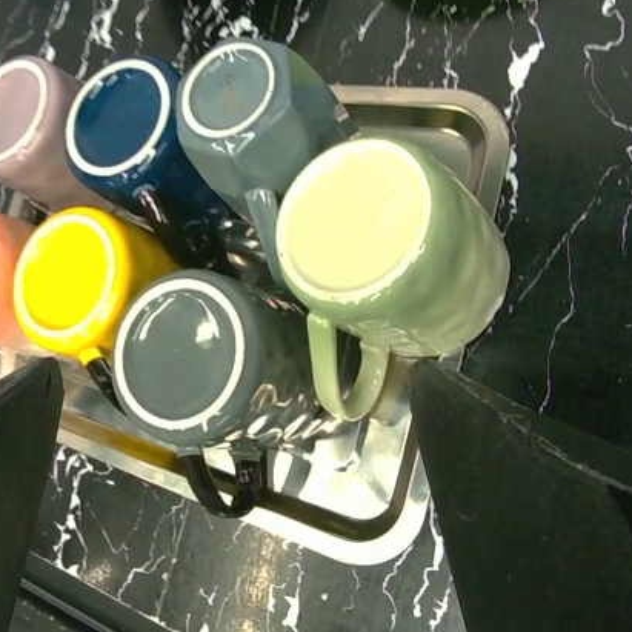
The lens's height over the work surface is 33 centimeters.
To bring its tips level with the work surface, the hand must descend 19 centimeters.
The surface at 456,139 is 0 centimeters above the work surface.
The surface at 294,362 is 6 centimeters above the work surface.
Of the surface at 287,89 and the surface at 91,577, the surface at 91,577 is lower.
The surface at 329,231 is 9 centimeters above the work surface.
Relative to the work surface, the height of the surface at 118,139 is 9 centimeters.
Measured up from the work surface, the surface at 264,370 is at 8 centimeters.
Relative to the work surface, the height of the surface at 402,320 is 8 centimeters.
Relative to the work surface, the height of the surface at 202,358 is 9 centimeters.
